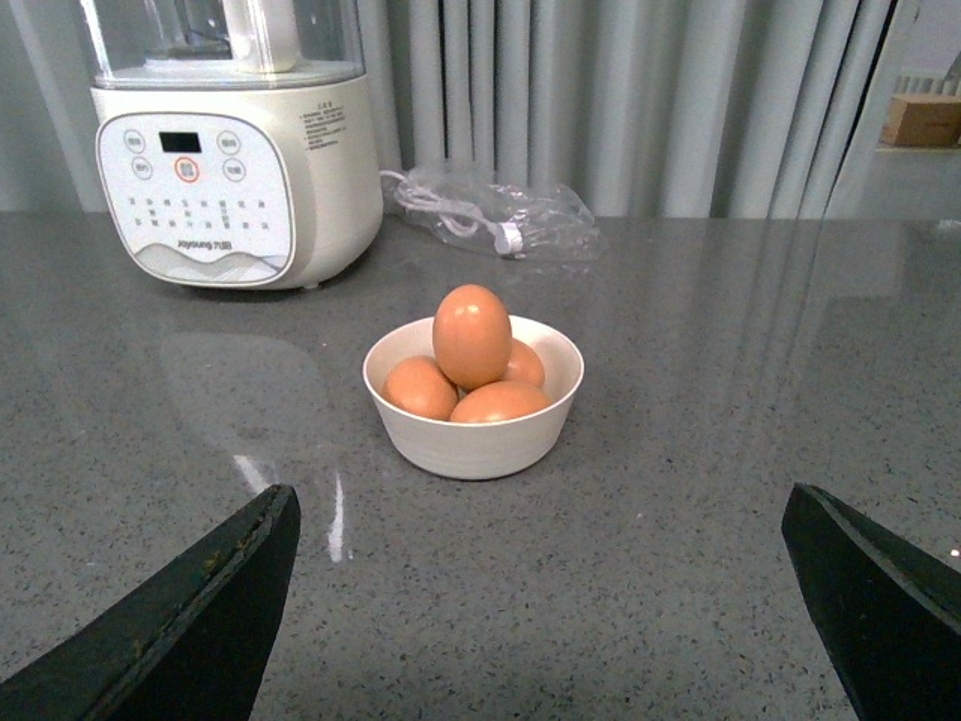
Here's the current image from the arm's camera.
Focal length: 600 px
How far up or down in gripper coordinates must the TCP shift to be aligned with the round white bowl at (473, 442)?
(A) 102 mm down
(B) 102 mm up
(A) 102 mm down

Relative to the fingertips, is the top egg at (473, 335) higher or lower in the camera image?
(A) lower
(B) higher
(B) higher

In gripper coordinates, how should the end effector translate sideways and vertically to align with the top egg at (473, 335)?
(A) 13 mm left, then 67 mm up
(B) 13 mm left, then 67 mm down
(B) 13 mm left, then 67 mm down

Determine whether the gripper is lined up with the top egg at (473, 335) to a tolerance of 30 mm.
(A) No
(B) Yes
(A) No

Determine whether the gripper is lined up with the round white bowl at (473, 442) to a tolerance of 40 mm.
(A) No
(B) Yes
(A) No

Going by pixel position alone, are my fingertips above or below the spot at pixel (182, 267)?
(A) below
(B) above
(A) below

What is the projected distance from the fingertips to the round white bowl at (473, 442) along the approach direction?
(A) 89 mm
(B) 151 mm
(B) 151 mm

